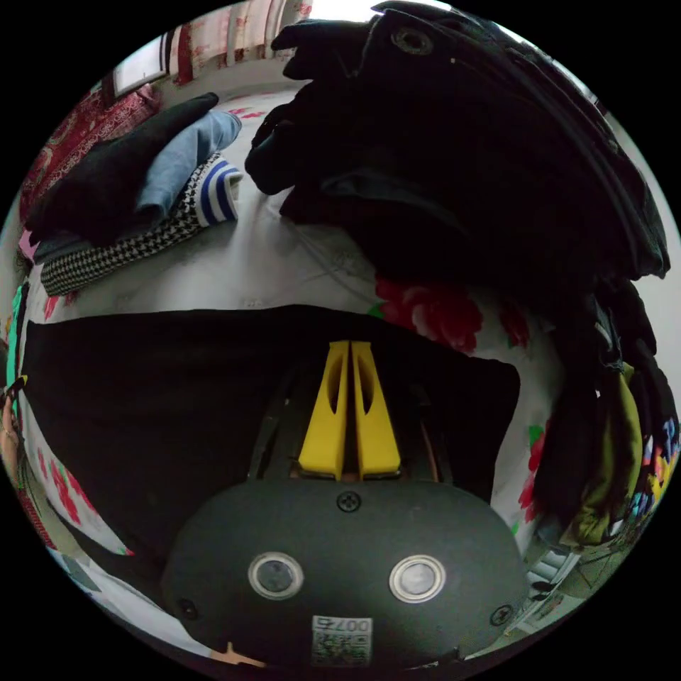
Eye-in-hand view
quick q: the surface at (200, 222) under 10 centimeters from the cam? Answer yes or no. no
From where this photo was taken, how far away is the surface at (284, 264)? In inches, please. It's roughly 8.1 inches from the lens.
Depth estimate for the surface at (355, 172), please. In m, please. Roughly 0.140 meters from the viewpoint.
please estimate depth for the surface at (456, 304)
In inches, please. It's about 8.9 inches away.
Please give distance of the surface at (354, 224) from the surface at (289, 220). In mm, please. Roughly 90 millimeters.
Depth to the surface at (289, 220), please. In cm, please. Roughly 22.0 centimeters from the viewpoint.
